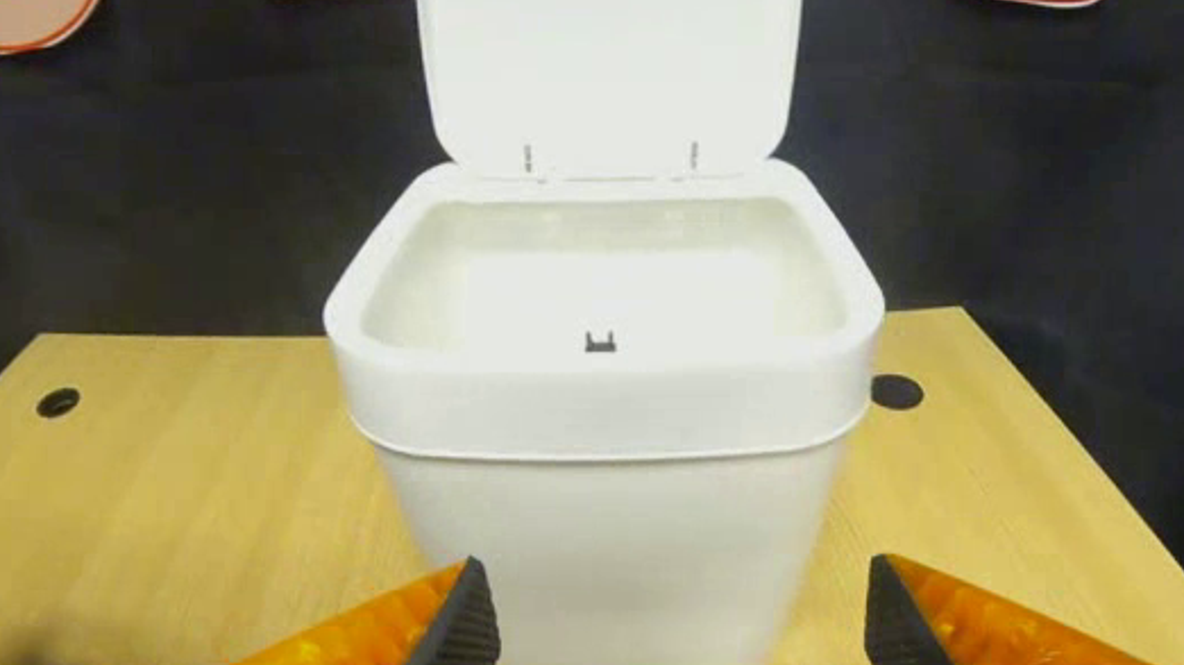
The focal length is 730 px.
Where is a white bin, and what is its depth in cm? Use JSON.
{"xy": [609, 309], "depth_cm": 43.5}
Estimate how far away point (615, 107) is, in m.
0.37
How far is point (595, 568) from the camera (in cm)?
27.1
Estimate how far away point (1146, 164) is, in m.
0.61
